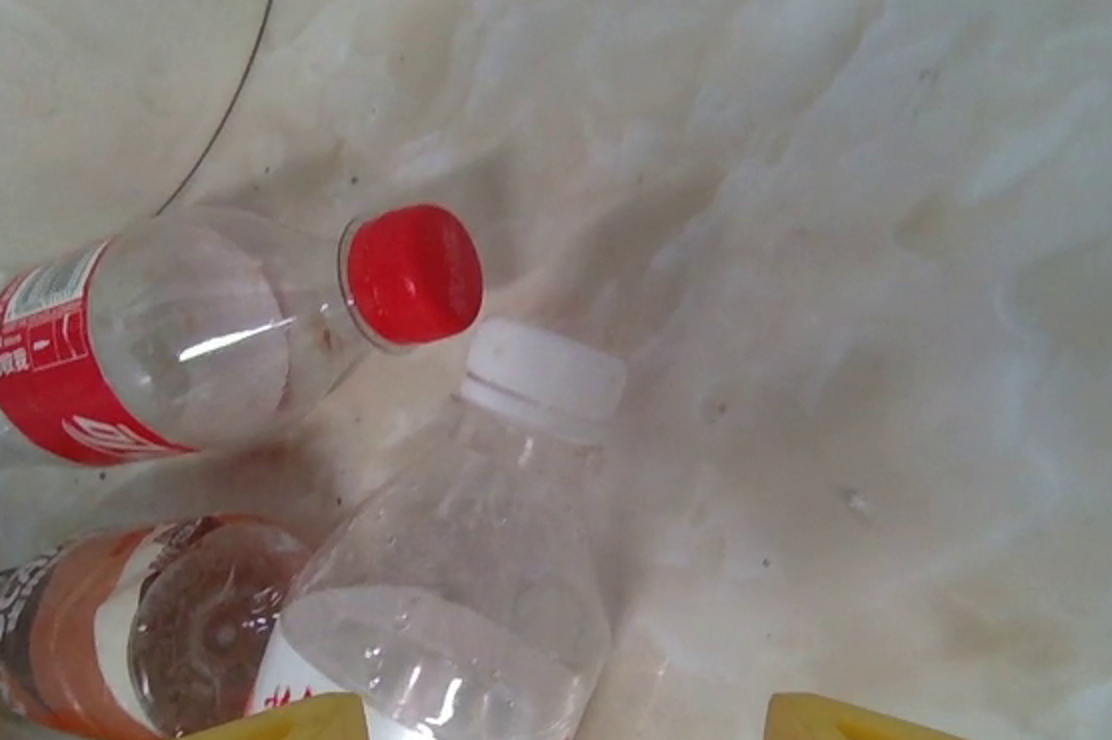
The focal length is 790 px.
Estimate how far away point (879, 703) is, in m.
0.16
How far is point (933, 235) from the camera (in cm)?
15.9
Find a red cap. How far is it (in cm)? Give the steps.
Pixel: (413, 267)
Edge pixels: (398, 211), (430, 341)
Size in pixels = √((430 - 398)² + (341 - 211)²) = 134 px
Actual size ≈ 2.9 cm
Depth = focal length × actual size / size in pixels = 790 × 2.9 / 134 = 17.1 cm
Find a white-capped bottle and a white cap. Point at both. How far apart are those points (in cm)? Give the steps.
White-capped bottle: pixel (449, 607), depth ≈ 14.4 cm
White cap: pixel (537, 377), depth ≈ 14.7 cm
Gap in the image plane ≈ 4.5 cm
Depth gap = 14.7 - 14.4 = 0.3 cm
Total distance = √(gap in the image plane² + depth gap²) = √(4.5² + 0.3²) = 4.5 cm
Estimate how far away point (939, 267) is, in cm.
15.8
